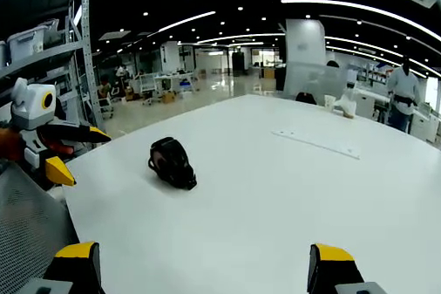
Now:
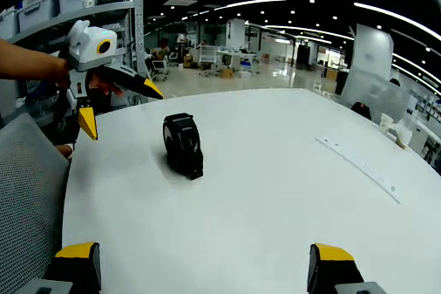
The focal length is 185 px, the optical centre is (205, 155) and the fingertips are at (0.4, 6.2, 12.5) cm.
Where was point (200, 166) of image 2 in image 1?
[192, 177]
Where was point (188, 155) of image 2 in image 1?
[180, 171]
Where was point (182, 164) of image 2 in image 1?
[177, 179]
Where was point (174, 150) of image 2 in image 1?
[167, 168]
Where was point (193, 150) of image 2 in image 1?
[184, 165]
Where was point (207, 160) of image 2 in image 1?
[194, 172]
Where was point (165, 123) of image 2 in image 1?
[153, 149]
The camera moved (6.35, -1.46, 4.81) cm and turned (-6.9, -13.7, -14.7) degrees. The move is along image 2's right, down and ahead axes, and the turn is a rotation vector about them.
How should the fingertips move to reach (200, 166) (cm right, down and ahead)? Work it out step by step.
In image 1: (192, 177)
Lens distortion: small
Without the rotation = (192, 177) rotated by (6.9, 13.7, 14.7) degrees = (234, 157)
Disparity in x = 234 - 200 = 34 px
Pixels from centre = 234 - 205 = 29 px
Depth = (focal length × move right - pixels from centre × move ahead) / disparity = (185 × 6.35 - 29 × 4.81) / 34 = (1174.75 - 139.49) / 34 = 1035.26 / 34 = 30.4 cm
Right of the camera = (x - centre x) × depth / focal length = (200 - 205) × 30.4 / 185 = -0.8 cm
Down from the camera = (y - centre y) × depth / focal length = (166 - 155) × 30.4 / 185 = 1.8 cm
From the fingertips = (right, down, depth) - fingertips = (-0.8, 1.8, 30.4) - (0.4, 6.2, 12.5) = (-1.2, -4.4, 17.9) cm
Is that point where the fingertips would close? no
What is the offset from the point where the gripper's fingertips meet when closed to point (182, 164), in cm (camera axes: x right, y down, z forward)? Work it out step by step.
In image 1: (177, 179)
Lens distortion: small
Without the rotation = (177, 179) rotated by (6.9, 13.7, 14.7) degrees = (219, 154)
Disparity in x = 219 - 182 = 37 px
Pixels from centre = 219 - 205 = 14 px
Depth = (focal length × move right - pixels from centre × move ahead) / disparity = (185 × 6.35 - 14 × 4.81) / 37 = (1174.75 - 67.34) / 37 = 1107.41 / 37 = 29.9 cm
Right of the camera = (x - centre x) × depth / focal length = (182 - 205) × 29.9 / 185 = -3.7 cm
Down from the camera = (y - centre y) × depth / focal length = (164 - 155) × 29.9 / 185 = 1.5 cm
From the fingertips = (right, down, depth) - fingertips = (-3.7, 1.5, 29.9) - (0.4, 6.2, 12.5) = (-4.1, -4.7, 17.4) cm
Is that point where the fingertips would close? no
